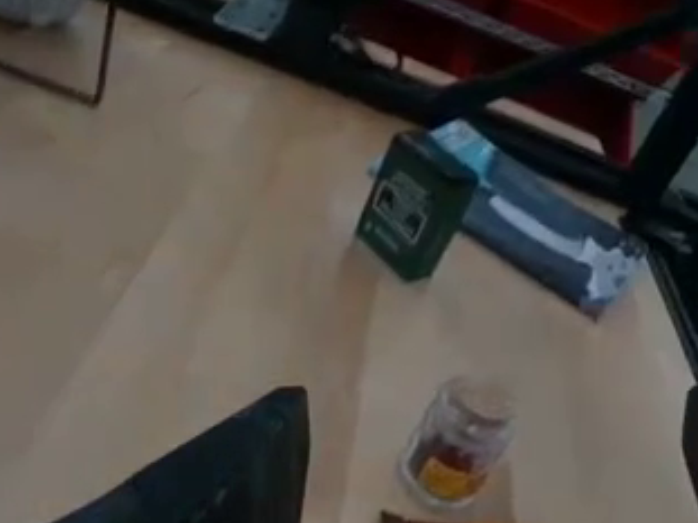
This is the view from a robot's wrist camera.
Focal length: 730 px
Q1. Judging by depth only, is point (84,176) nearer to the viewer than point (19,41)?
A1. yep

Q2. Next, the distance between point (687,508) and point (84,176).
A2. 40.4 centimetres or so.

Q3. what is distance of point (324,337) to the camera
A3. The camera is 40.8 centimetres from point (324,337).

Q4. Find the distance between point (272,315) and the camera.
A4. Point (272,315) sits about 41.0 centimetres away.

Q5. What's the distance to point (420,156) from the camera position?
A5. The camera is 45.2 centimetres from point (420,156).

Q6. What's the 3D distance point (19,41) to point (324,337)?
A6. approx 33.9 centimetres

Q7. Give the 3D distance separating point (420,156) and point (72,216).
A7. roughly 20.2 centimetres

